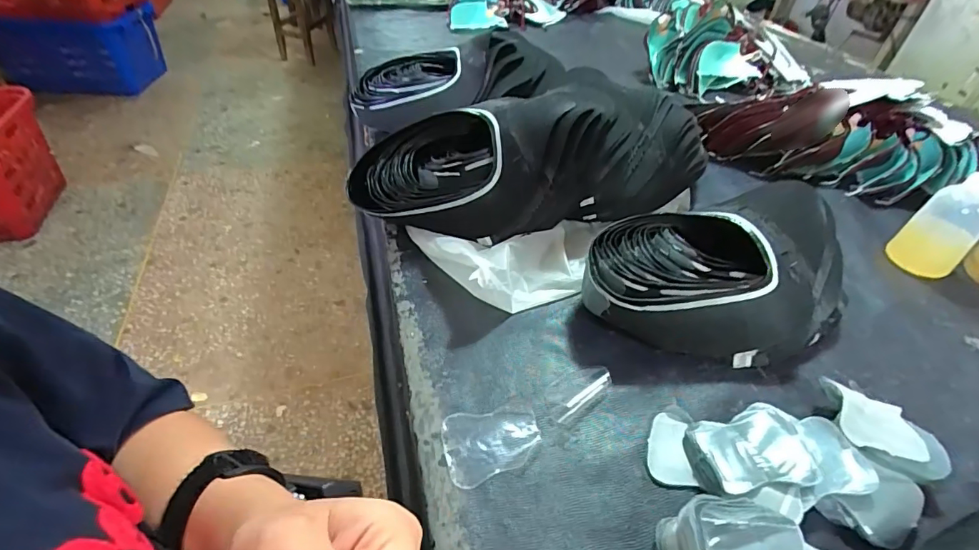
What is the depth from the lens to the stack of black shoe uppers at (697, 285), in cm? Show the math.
Opposite edges: (583, 305), (839, 243)
Actual span across the line of sight: about 25.0 cm
Apparent span = sqrt((839 - 583)^2 + (305 - 243)^2) = 263 px
Focal length: about 470 px
Depth = focal length * actual span / apparent span = 470 * 25.0 / 263 = 44.7 cm
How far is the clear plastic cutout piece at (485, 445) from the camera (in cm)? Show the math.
Opposite edges: (443, 456), (541, 436)
Actual span across the line of sight: about 7.7 cm
Apparent span = sqrt((541 - 443)^2 + (456 - 436)^2) = 100 px
Depth = focal length * actual span / apparent span = 470 * 7.7 / 100 = 36.2 cm
